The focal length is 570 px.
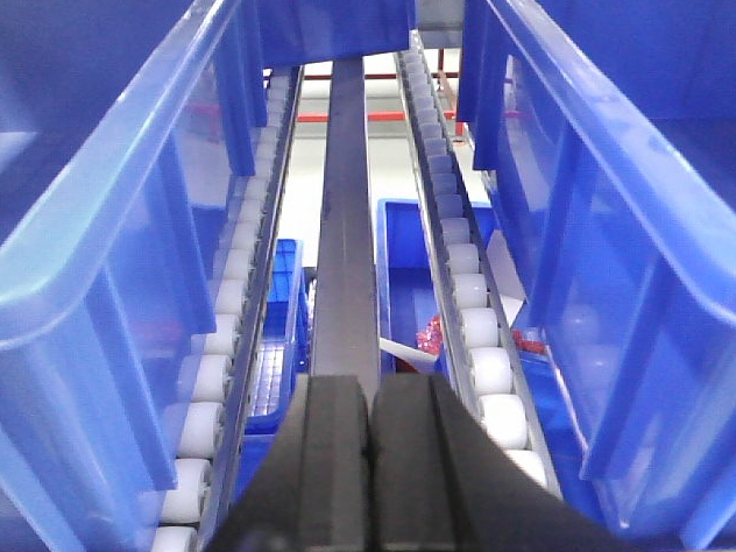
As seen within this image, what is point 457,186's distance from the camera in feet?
1.632

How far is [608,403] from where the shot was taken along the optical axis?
0.243 metres

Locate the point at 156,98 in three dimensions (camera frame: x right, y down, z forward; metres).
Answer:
(-0.086, -0.072, 0.234)

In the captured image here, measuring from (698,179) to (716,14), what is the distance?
42.0cm

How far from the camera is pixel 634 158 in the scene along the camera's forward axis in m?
0.190

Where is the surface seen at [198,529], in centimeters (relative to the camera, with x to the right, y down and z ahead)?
(-8.2, 12.2, 28.7)

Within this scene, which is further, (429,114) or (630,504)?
(429,114)

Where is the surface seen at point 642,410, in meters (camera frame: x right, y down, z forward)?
(0.106, 0.052, 0.228)

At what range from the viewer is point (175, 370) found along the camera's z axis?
29.2cm

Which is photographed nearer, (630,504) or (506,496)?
(506,496)

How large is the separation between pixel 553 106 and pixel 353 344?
0.170 metres

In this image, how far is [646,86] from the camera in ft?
1.746

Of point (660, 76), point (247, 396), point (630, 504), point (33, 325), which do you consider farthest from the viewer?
point (660, 76)

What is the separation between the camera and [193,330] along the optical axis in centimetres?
32.5

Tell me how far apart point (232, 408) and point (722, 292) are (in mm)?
261

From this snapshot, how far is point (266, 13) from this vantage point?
25.95 inches

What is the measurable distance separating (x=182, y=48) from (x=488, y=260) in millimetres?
254

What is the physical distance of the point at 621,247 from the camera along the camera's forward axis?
227 mm

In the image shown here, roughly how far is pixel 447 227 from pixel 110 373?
295 millimetres

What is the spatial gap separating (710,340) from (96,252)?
18.2 cm

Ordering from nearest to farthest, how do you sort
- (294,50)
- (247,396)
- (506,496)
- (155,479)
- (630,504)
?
(506,496), (630,504), (155,479), (247,396), (294,50)

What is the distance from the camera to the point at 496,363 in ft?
1.141

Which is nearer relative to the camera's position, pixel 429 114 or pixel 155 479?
pixel 155 479
